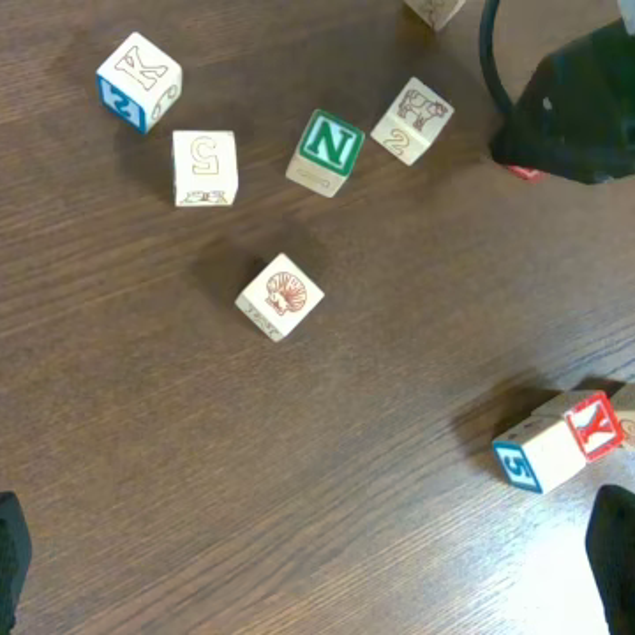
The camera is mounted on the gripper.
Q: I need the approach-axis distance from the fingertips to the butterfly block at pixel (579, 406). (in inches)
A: 7.4 in
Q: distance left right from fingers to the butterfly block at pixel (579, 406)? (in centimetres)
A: right: 14.6 cm
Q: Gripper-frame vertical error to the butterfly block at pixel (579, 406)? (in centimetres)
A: down: 10.7 cm
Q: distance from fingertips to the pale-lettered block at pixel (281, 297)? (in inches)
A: 7.5 in
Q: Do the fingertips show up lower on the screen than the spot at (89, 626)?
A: no
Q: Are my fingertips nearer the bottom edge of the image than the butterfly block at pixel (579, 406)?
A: yes
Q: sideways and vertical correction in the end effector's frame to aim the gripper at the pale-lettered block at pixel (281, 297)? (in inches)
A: left: 0.6 in; down: 1.7 in
